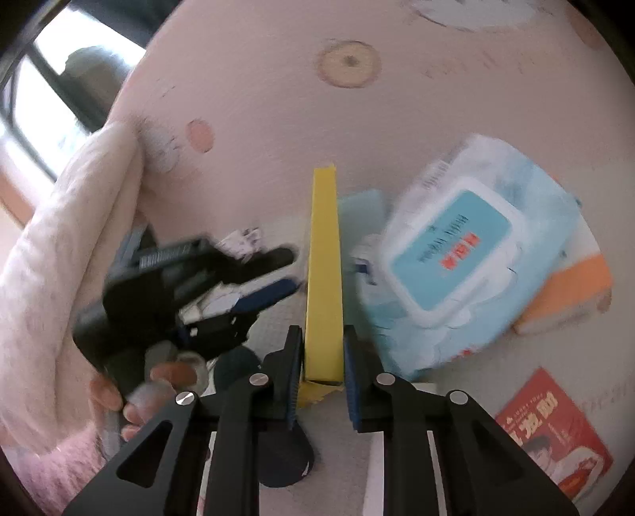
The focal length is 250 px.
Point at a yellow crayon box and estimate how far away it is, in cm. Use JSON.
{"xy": [323, 274], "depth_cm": 13.2}
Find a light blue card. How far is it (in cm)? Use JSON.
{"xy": [361, 206], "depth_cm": 28.6}
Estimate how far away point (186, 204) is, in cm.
47.4
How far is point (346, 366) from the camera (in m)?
0.093
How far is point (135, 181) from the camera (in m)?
0.392
